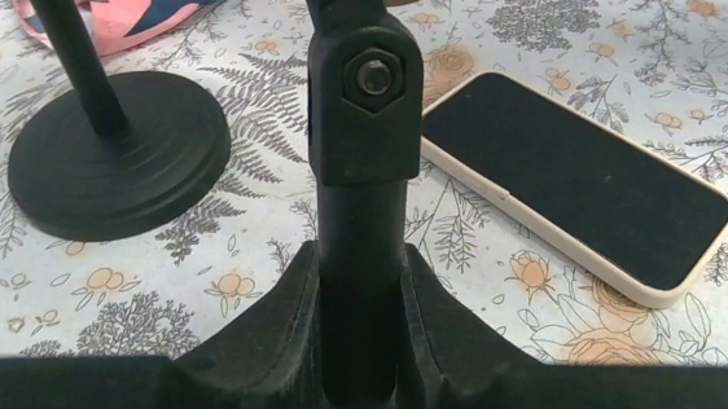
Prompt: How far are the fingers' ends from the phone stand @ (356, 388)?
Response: 40 mm.

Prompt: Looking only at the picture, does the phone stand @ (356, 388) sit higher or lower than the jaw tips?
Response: Lower.

